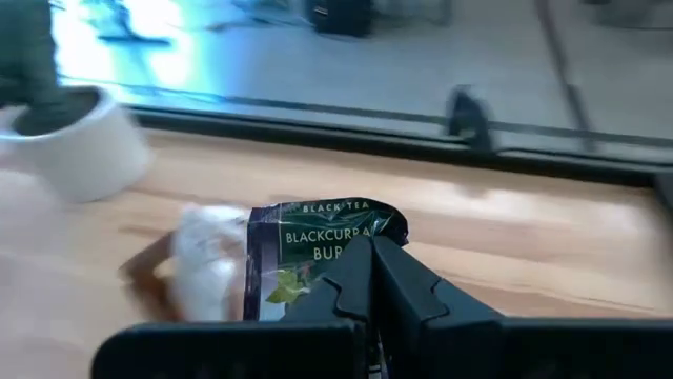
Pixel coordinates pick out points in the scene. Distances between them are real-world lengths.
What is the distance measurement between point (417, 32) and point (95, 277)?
3014 millimetres

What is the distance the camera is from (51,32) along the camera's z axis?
0.257 meters

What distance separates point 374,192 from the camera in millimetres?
322

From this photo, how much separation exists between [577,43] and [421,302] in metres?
3.295

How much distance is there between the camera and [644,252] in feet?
0.873

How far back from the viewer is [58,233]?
0.300m

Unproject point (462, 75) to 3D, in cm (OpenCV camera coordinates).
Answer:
(80.4, -78.5, 232.3)

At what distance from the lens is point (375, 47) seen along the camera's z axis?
2646 mm

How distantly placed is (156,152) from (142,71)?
2.630 m

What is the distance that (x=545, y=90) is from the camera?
7.086 ft

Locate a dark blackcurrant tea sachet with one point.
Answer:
[315, 237]

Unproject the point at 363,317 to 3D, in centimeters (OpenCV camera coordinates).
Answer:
(0.3, 2.2, 6.0)

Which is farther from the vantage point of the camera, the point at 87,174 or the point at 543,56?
the point at 543,56

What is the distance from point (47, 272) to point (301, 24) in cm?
317.2

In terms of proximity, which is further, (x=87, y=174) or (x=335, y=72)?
(x=335, y=72)

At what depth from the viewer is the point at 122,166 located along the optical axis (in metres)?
0.328

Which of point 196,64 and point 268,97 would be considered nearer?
point 268,97

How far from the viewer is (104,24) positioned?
116.38 inches
